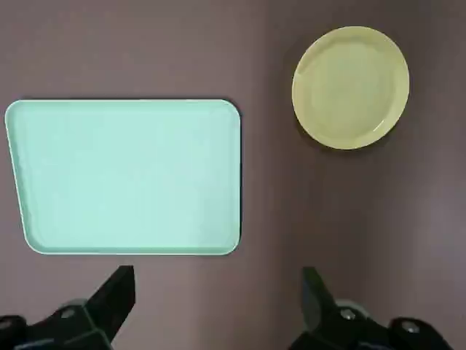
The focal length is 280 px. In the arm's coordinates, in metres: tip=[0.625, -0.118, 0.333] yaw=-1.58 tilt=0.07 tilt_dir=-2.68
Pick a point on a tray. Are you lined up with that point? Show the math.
Tray: pixel (119, 176)
Where the gripper would land: (226, 172)
Offset right in the image ≈ -0.184 m
Offset up in the image ≈ -0.007 m
Image right, in the arm's axes = (cos(yaw), sin(yaw)) = (cos(-1.58), sin(-1.58)) = (-0.009, -1.000)
Image up, in the arm's axes = (-sin(yaw), cos(yaw)) = (1.000, -0.009)
Move = offset right × image right + offset up × image up = -0.184 × (-0.009, -1.000) + (-0.007) × (1.000, -0.009) = (-0.005, 0.184) m
Target = tip + move = (0.625, -0.118) + (-0.005, 0.184) = (0.620, 0.066) m
Distance to move = √((-0.005)² + 0.184²) = 0.184 m
Lined up (within 0.02 m)? 0.184 ≥ 0.02, so no
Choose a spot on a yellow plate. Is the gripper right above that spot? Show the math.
Yellow plate: pixel (350, 92)
Where the gripper would land: (226, 172)
Offset right in the image ≈ 0.203 m
Offset up in the image ≈ 0.130 m
Image right, in the arm's axes = (cos(yaw), sin(yaw)) = (cos(-1.58), sin(-1.58)) = (-0.009, -1.000)
Image up, in the arm's axes = (-sin(yaw), cos(yaw)) = (1.000, -0.009)
Move = offset right × image right + offset up × image up = 0.203 × (-0.009, -1.000) + 0.130 × (1.000, -0.009) = (0.128, -0.204) m
Target = tip + move = (0.625, -0.118) + (0.128, -0.204) = (0.753, -0.322) m
Distance to move = √(0.128² + (-0.204)²) = 0.241 m
Lined up (within 0.02 m)? 0.241 ≥ 0.02, so no
